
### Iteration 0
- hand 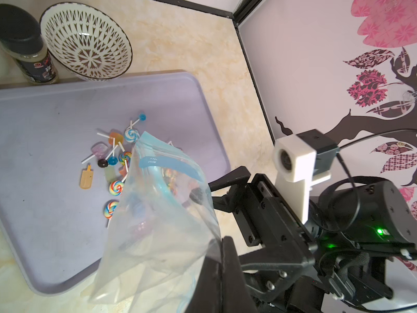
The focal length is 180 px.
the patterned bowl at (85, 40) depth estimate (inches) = 11.9
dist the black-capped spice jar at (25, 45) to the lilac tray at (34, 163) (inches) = 5.6
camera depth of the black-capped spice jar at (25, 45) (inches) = 8.0

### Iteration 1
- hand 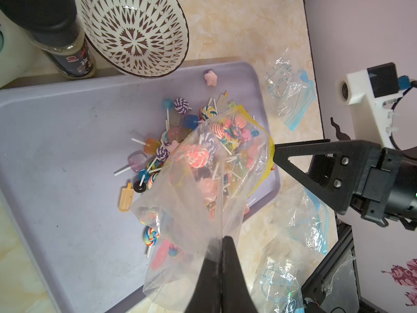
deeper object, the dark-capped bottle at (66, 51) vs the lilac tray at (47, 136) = lilac tray
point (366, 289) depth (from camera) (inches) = 23.6
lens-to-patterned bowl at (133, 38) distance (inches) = 9.1

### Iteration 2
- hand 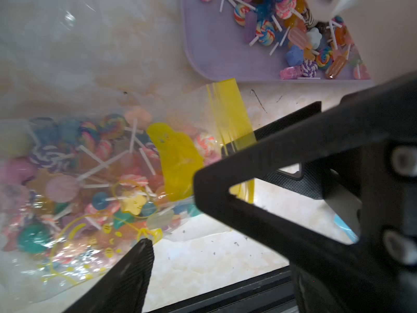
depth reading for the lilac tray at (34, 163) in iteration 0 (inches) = 10.2
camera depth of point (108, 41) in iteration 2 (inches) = 6.8
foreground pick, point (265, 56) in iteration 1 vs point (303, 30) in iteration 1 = point (265, 56) in iteration 1
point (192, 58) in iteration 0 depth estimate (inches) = 18.0
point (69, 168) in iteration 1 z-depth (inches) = 8.2
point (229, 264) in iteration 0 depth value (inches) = 2.9
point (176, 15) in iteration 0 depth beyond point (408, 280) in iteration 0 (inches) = 9.9
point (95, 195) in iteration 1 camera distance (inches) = 8.7
